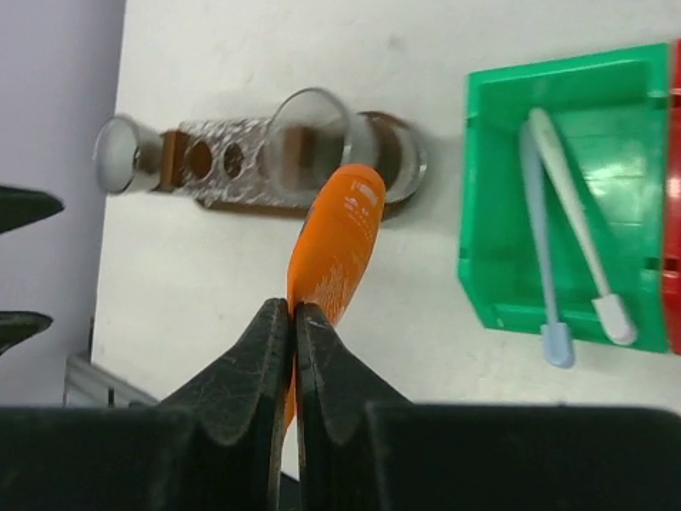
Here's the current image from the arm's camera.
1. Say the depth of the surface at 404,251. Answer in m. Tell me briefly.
The z-distance from the camera to the surface at 404,251 is 0.508 m.
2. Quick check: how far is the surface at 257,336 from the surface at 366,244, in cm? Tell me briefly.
The Euclidean distance from the surface at 257,336 to the surface at 366,244 measures 9.1 cm.
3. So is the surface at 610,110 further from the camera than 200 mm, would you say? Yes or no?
yes
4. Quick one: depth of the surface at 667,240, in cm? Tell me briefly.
The surface at 667,240 is at a depth of 31.6 cm.
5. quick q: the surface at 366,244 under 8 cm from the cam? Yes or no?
no
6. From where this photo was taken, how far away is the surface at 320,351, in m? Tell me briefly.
The distance from the camera to the surface at 320,351 is 0.103 m.
